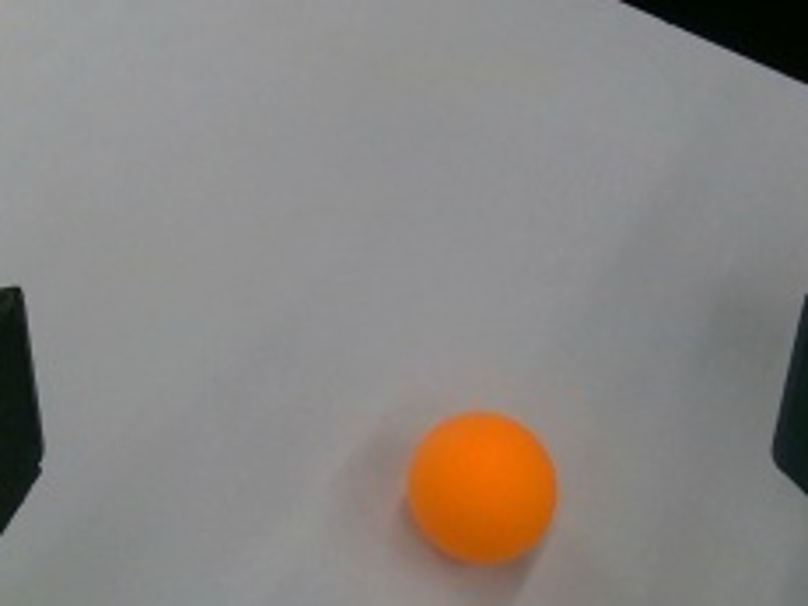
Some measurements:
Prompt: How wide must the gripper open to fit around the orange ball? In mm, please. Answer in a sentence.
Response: The width across the orange ball works out to 37mm.

